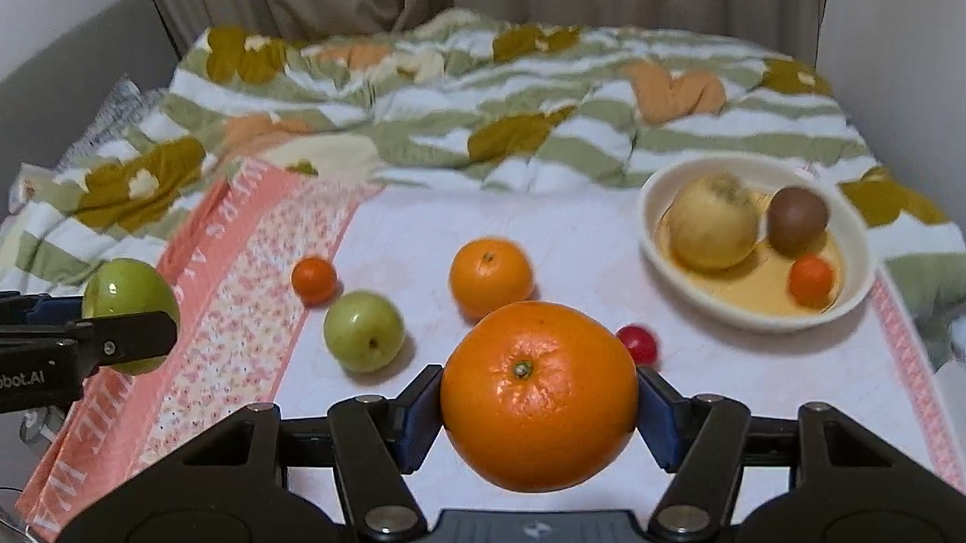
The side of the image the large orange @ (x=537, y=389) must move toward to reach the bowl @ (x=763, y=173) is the right.
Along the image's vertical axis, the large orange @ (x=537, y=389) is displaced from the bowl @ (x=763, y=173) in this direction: down.
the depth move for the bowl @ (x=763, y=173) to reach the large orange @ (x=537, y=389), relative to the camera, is closer
